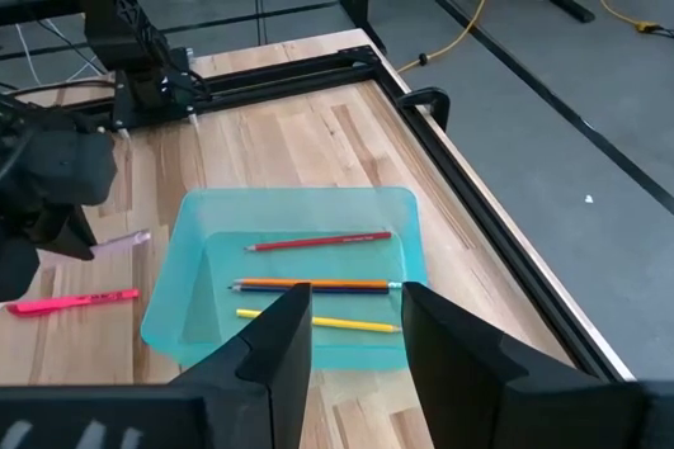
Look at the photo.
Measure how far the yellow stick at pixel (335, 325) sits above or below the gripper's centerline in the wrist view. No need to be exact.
Down: 0.19 m
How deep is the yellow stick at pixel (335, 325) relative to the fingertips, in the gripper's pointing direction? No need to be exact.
0.27 m
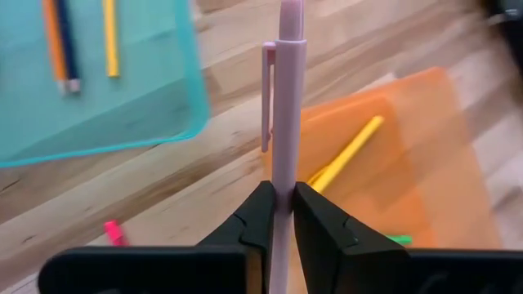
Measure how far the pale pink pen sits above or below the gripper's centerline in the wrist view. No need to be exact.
Up: 0.06 m
